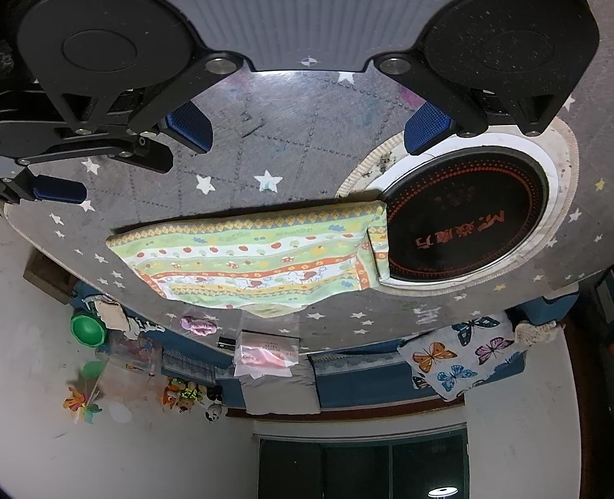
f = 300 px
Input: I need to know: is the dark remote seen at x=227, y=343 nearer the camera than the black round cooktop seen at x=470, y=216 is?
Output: No.
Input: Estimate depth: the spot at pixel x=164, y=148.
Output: 6.8 inches.
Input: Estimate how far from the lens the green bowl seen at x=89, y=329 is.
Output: 58.8 inches.
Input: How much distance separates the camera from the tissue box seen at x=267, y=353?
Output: 22.6 inches.
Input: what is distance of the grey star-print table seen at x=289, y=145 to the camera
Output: 8.9 inches.
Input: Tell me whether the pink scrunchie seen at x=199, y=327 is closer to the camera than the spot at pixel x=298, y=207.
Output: No.
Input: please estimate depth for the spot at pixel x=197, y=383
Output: 84.7 inches.
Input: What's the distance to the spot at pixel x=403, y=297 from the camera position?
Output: 17.6 inches.
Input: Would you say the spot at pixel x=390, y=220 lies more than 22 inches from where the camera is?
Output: No.
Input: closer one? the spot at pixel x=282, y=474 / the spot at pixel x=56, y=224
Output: The spot at pixel x=56, y=224.
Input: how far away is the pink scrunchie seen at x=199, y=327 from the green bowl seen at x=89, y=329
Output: 61.1 inches.
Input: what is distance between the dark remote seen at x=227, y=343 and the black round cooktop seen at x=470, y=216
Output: 21.8 inches.
